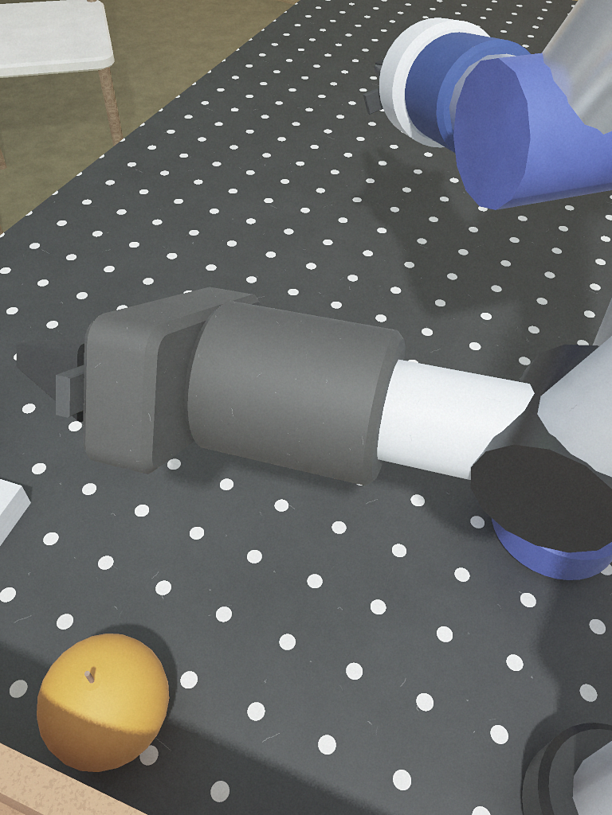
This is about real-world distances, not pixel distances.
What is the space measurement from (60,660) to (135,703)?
0.04m

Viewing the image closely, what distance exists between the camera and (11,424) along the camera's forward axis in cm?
49.0

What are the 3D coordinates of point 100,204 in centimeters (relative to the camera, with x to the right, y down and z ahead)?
(-21.4, -21.1, 68.2)

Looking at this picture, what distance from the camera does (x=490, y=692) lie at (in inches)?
14.70

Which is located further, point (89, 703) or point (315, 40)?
point (315, 40)

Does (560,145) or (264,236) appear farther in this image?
(264,236)

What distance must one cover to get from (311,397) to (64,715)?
7.80 inches

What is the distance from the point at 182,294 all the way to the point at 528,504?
17.3 centimetres

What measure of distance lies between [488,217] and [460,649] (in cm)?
46.6

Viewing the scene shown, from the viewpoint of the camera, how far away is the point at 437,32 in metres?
0.40

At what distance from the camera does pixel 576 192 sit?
30.6cm

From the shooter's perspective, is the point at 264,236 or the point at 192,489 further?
the point at 264,236

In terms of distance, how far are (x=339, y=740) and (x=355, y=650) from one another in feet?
0.16

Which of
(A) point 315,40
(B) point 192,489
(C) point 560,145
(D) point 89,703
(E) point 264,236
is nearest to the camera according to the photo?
(C) point 560,145

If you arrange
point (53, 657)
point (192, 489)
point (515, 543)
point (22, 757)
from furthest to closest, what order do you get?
point (192, 489) > point (515, 543) > point (53, 657) > point (22, 757)

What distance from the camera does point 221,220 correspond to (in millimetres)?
670

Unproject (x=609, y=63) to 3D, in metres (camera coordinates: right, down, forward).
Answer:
(0.117, -0.133, 0.253)

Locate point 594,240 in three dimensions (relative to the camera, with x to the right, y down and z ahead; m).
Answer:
(0.293, -0.170, 0.666)

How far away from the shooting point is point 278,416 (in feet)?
0.82

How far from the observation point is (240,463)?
473 mm

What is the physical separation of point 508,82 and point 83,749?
1.157 ft

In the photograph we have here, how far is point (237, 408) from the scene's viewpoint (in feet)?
0.83

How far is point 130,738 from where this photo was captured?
313 millimetres
